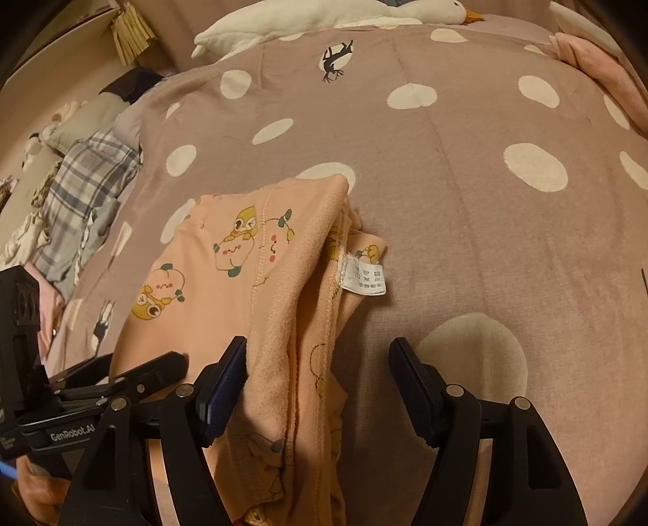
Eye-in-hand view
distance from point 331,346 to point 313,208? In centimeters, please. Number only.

6.1

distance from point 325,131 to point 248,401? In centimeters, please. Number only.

28.5

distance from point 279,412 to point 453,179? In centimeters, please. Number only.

18.5

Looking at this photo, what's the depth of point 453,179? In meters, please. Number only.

0.160

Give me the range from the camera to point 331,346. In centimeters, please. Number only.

9.9

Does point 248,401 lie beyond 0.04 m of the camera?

yes

